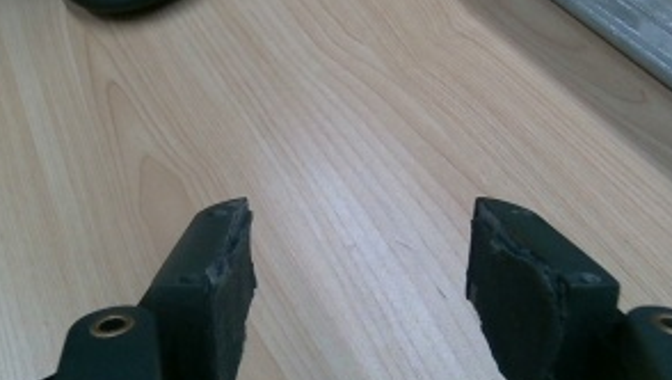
How far into the scene is the point at (197, 232), counting from the camera? Measure in cm. Number only.
Answer: 8.7
what is distance of the point at (467, 220) to the camera
Measure in cm. Number only.
Answer: 21.3
The point at (394, 335) and the point at (44, 40): how much farther off is the second one? Measure in cm. Number only.
Answer: 10.2
